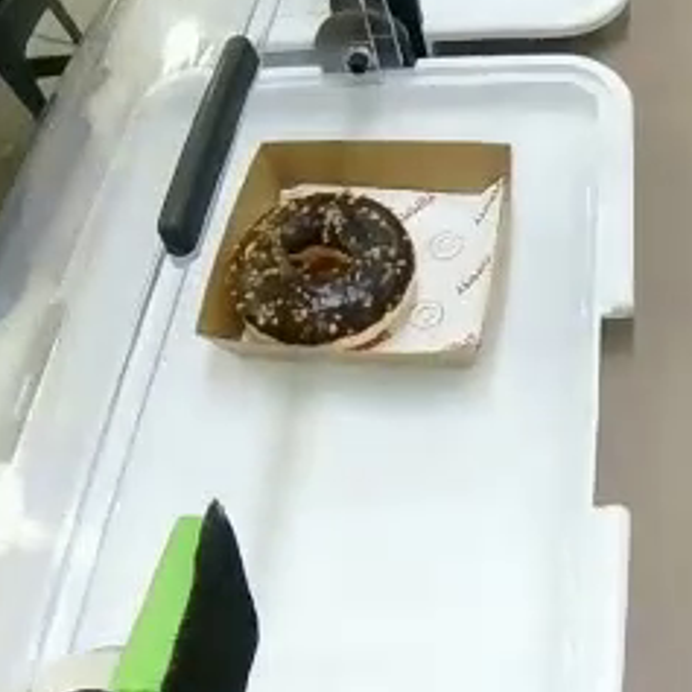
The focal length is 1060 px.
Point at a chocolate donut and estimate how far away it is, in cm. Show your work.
Position in the image: (322, 273)
Edges: (232, 270), (413, 270)
Size in pixels = 413 − 232 = 181 px
True size ≈ 9.2 cm
Distance = focal length × true size / size in pixels = 1060 × 9.2 / 181 = 53.9 cm
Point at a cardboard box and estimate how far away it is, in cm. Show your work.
Position in the image: (451, 188)
Edges: (219, 247), (502, 255)
Size in pixels = √((502 − 219)² + (255 − 247)²) = 283 px
True size ≈ 14.6 cm
Distance = focal length × true size / size in pixels = 1060 × 14.6 / 283 = 54.7 cm
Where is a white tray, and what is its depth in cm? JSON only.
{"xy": [439, 567], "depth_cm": 43.3}
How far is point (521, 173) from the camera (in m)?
0.574
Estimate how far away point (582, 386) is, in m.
0.477
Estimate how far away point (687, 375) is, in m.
0.490
